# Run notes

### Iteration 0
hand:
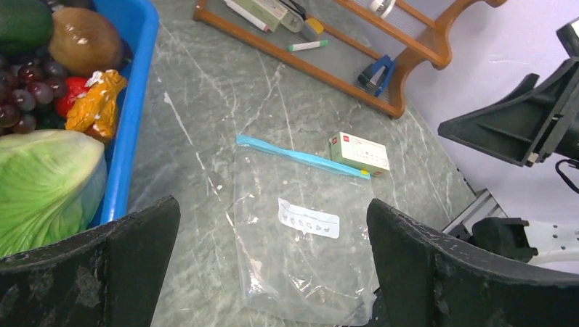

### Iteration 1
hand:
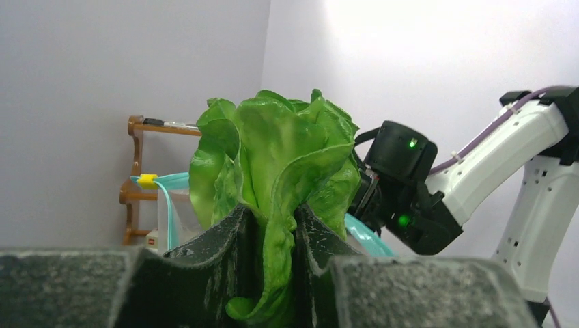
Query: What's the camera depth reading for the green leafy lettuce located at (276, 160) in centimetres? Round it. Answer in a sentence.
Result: The camera is separated from the green leafy lettuce located at (276, 160) by 13 cm.
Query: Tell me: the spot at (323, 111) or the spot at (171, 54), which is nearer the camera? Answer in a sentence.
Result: Comparing the spot at (323, 111) with the spot at (171, 54), the nearer to the camera is the spot at (323, 111).
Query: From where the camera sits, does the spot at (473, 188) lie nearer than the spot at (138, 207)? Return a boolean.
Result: true
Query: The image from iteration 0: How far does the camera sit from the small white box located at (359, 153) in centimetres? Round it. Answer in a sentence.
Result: The camera sees the small white box located at (359, 153) at a depth of 59 cm.
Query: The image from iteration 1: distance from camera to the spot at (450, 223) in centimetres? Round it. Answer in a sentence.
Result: The distance from the camera to the spot at (450, 223) is 35 cm.
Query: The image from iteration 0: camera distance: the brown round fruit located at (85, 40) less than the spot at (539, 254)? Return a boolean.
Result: true
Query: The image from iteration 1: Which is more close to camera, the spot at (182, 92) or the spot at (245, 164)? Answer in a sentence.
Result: Of the spot at (182, 92) and the spot at (245, 164), the shallower in depth is the spot at (245, 164).
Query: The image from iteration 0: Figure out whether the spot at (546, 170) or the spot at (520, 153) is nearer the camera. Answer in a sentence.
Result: Comparing the spot at (520, 153) and the spot at (546, 170), the smaller distance from the camera belongs to the spot at (520, 153).
